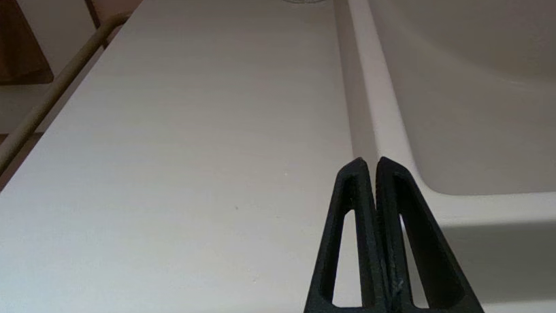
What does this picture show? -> A black two-fingered gripper points over a flat, pale countertop-like surface beside a white basin with a raised rim, with a rail at the upper left.
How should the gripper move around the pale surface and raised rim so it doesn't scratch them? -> Slowly, without scraping
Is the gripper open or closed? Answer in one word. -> Closed
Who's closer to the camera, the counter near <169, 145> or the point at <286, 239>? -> The point at <286, 239>
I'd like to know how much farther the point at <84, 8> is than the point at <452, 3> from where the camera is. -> 7.0 in
